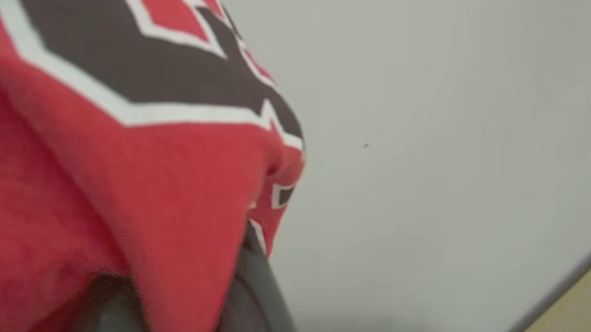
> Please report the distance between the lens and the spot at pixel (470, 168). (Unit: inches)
Roughly 24.4 inches from the viewpoint.
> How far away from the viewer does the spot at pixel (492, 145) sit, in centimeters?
Looks like 61.0 centimeters.
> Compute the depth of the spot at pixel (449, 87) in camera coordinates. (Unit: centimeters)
Looks like 50.2 centimeters.
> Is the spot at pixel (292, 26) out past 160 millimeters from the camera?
Yes
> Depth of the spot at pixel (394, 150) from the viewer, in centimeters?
Looks like 53.7 centimeters.
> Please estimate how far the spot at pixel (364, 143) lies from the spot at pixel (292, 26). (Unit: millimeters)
Somewhere around 186 millimeters.
